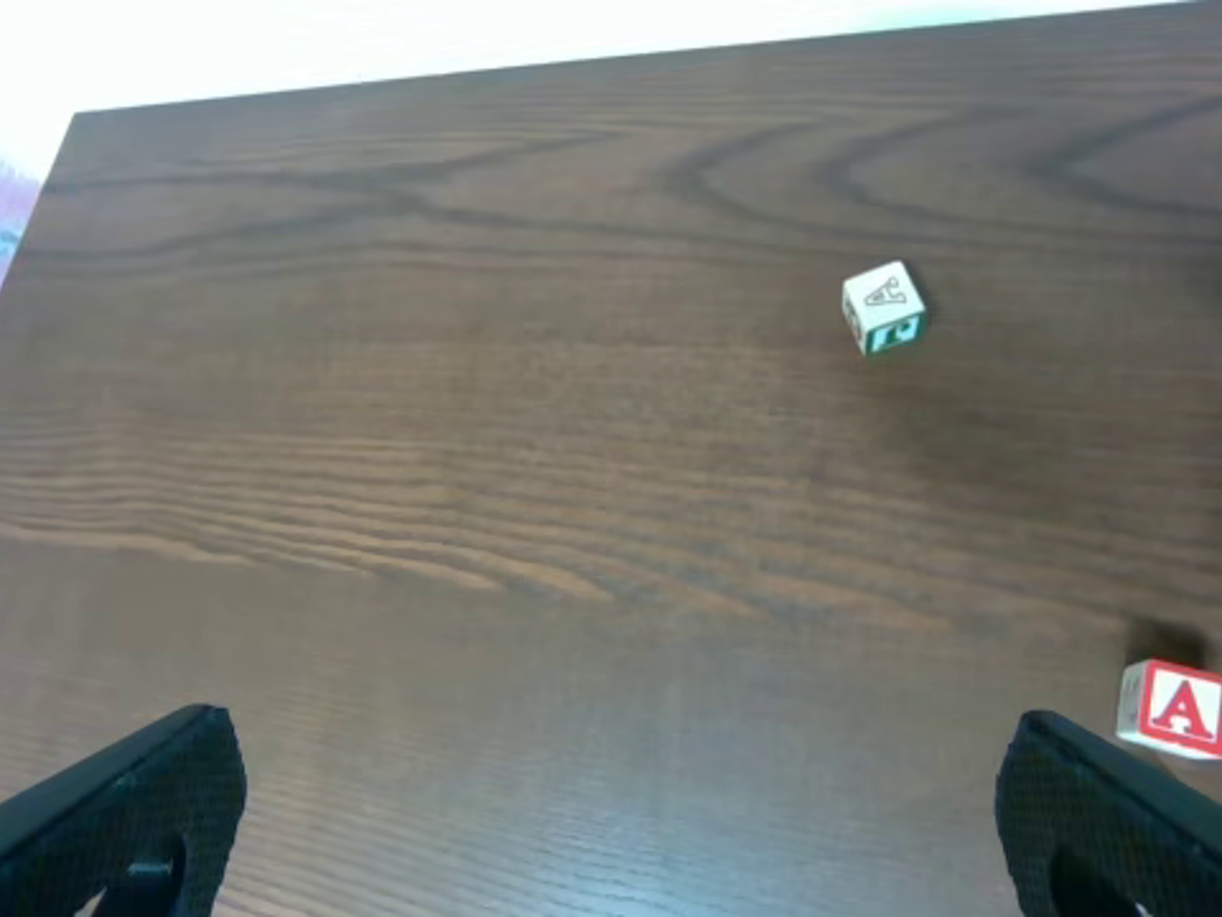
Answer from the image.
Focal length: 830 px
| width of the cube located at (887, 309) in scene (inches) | 1.3 |
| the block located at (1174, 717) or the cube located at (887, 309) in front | block |
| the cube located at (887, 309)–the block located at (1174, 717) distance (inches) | 8.2 |
